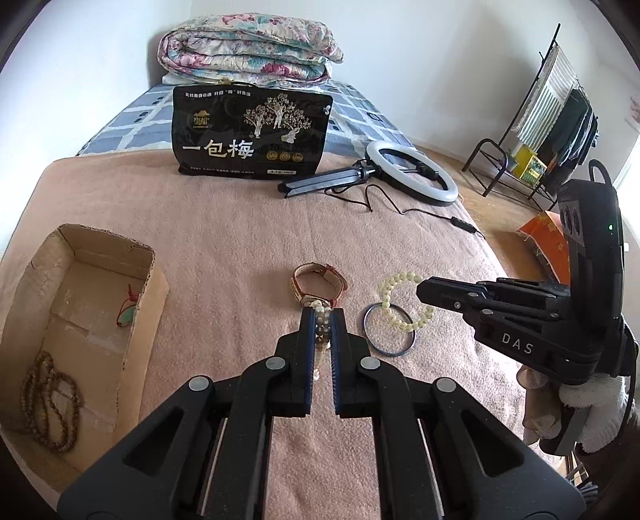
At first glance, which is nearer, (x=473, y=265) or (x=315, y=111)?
(x=315, y=111)

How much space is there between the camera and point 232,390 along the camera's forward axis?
0.07 meters

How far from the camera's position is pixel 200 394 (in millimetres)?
61

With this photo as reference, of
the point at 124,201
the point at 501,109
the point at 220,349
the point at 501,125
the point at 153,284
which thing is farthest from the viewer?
the point at 501,125

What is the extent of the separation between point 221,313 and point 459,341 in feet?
0.99

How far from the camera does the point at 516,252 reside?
3.992 ft

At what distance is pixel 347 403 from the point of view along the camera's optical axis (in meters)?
0.07

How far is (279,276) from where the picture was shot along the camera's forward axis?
0.28 metres

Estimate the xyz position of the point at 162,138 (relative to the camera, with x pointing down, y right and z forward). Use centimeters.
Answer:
(-24.9, -34.6, 41.7)

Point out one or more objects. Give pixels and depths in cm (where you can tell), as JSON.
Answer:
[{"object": "white pearl necklace", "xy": [322, 324]}, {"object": "brown bead necklace", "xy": [48, 400]}, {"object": "clothes rack", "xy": [552, 120]}, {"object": "red-brown strap", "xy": [320, 284], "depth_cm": 29.1}, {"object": "green pendant", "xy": [127, 318], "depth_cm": 18.6}, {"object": "bracelet", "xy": [386, 299]}]

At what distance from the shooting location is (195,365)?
0.631 ft

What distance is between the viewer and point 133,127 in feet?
1.45

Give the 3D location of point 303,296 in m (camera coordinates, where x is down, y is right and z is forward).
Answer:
(0.047, -0.018, 0.257)

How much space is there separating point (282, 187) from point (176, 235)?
17.1cm

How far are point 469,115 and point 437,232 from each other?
1.85m

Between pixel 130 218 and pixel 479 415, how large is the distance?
1.290ft

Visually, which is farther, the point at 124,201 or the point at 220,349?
the point at 124,201

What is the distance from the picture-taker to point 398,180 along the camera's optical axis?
474 mm
